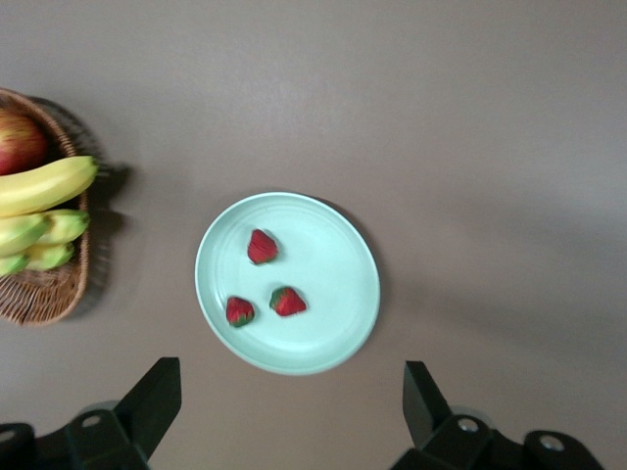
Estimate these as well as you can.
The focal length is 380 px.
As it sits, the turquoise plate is 0.9 in tall.
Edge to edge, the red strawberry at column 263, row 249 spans 1.1 in.
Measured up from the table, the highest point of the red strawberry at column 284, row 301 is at 1.1 in.
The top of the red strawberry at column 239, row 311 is 1.0 in above the table.
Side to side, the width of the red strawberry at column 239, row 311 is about 1.2 in.
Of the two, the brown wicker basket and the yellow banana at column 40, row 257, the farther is the brown wicker basket.
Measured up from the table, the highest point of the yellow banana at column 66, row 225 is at 2.7 in.
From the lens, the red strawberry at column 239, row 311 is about 16.4 in away.
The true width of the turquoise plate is 7.8 in.
